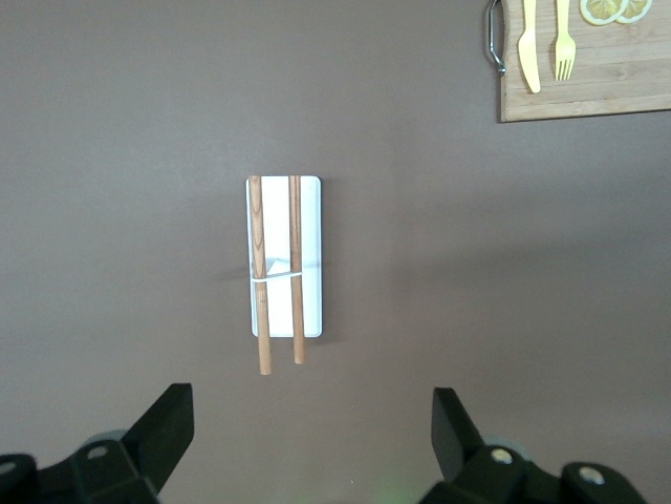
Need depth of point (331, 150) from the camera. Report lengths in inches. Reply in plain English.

In camera coordinates, point (331, 150) has a depth of 22.7 in.

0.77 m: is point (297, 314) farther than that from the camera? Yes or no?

No

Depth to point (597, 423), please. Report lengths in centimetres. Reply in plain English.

The z-distance from the camera to point (597, 423) is 65.5 cm.

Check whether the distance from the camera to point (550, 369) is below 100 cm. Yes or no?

Yes

